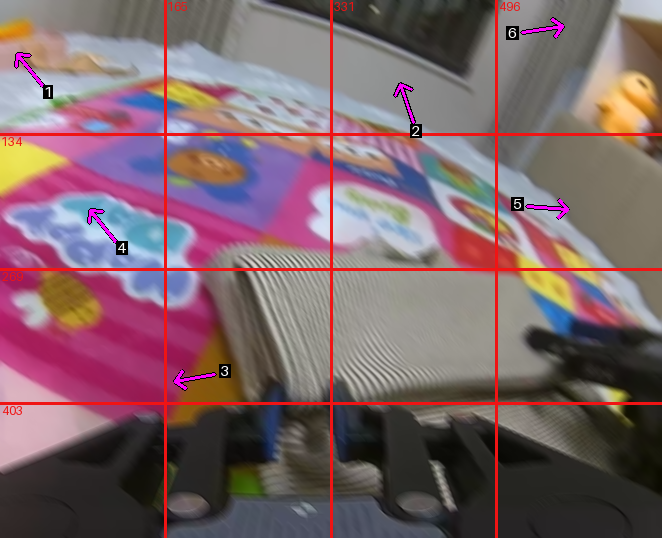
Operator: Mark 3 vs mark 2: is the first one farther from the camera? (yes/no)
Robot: no
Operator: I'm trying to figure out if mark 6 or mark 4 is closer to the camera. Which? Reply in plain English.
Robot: In the depth comparison of mark 6 and mark 4, the closer one is mark 4.
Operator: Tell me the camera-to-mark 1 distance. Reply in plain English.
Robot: The camera is separated from mark 1 by 0.502 metres.
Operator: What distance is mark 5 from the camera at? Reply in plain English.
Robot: The distance from the camera to mark 5 is 1.115 metres.
